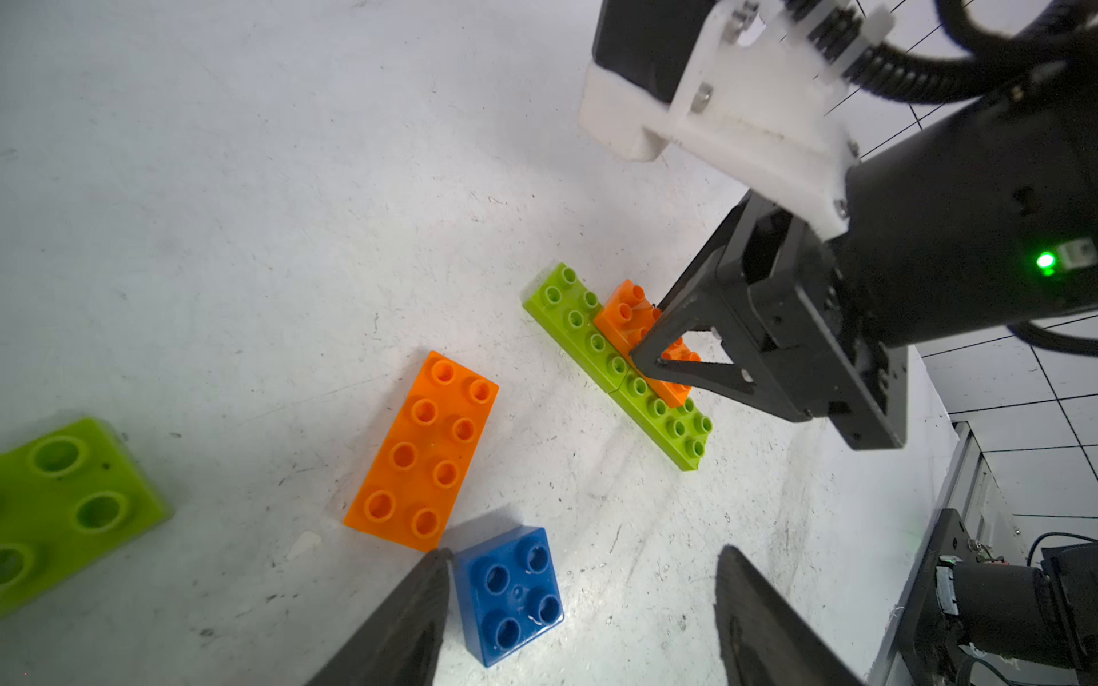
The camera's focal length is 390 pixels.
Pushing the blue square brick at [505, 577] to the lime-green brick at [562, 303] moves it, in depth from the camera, farther
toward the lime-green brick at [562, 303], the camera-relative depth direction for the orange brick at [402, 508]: farther
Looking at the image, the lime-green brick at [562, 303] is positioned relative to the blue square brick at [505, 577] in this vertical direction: up.
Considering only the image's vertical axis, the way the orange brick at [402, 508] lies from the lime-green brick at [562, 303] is down.
